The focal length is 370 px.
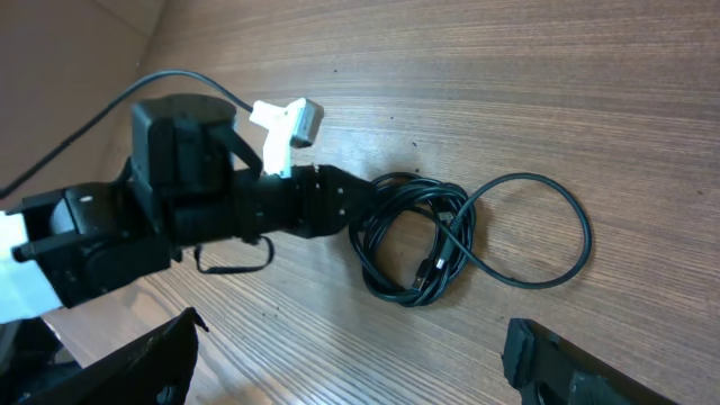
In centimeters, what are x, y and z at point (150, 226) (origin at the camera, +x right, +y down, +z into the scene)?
(-15.9, 1.9, 28.1)

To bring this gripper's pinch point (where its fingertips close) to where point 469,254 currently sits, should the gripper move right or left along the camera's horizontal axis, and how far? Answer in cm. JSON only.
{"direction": "right", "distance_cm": 10.3}

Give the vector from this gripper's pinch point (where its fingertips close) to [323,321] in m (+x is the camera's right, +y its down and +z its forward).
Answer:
(-0.037, 0.102, 0.324)

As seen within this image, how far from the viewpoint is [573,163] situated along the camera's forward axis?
325mm

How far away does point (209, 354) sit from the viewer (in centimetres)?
49.8

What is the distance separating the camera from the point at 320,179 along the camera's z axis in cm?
33.7

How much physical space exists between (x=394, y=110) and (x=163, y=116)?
26.6 centimetres

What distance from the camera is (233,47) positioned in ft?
2.166

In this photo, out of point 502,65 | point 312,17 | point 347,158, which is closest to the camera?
point 502,65

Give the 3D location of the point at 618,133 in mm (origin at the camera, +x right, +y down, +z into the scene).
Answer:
(227, -59, 313)

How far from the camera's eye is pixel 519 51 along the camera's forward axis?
0.378 metres

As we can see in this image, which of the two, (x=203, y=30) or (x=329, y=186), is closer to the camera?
(x=329, y=186)

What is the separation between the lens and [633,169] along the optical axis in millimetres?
300

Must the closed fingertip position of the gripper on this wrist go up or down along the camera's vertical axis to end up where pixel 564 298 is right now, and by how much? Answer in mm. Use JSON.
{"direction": "down", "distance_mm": 47}

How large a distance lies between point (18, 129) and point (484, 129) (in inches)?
34.22

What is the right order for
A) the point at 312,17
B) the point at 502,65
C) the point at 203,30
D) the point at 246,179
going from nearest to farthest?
the point at 246,179 → the point at 502,65 → the point at 312,17 → the point at 203,30

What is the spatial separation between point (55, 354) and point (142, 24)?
1.897 meters

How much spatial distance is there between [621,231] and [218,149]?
0.329 m

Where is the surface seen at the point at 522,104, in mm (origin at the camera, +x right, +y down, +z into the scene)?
(166, -97, 362)

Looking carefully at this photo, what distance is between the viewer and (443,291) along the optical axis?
35.6 centimetres

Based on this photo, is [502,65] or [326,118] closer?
[502,65]

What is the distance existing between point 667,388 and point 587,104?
23.5 centimetres

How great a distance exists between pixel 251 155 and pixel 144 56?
743 mm

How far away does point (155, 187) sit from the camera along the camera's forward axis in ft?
0.883

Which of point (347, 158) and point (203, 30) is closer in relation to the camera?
point (347, 158)

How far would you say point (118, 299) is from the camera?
64.9 centimetres

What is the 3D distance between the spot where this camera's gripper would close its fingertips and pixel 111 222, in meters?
0.234
